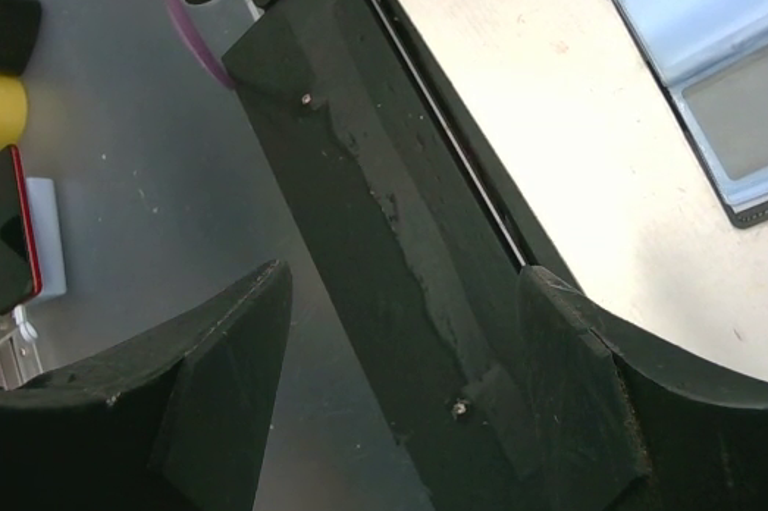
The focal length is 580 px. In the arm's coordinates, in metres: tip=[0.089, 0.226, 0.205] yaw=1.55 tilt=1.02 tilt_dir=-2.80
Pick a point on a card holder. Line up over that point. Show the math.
Card holder: pixel (755, 13)
Going straight down, the gripper lands at: (586, 252)
Offset right in the picture ≈ 0.087 m
Offset up in the picture ≈ 0.123 m
Picture right, in the arm's axes = (cos(yaw), sin(yaw)) = (cos(1.55), sin(1.55)) = (0.021, 1.000)
Picture up, in the arm's axes = (-sin(yaw), cos(yaw)) = (-1.000, 0.021)
Move = offset right × picture right + offset up × picture up = 0.087 × (0.021, 1.000) + 0.123 × (-1.000, 0.021) = (-0.121, 0.090) m
Goal = tip + move = (0.089, 0.226) + (-0.121, 0.090) = (-0.032, 0.316) m
Distance to move = √((-0.121)² + 0.090²) = 0.151 m
Lined up already (within 0.02 m)? 0.151 ≥ 0.02, so no
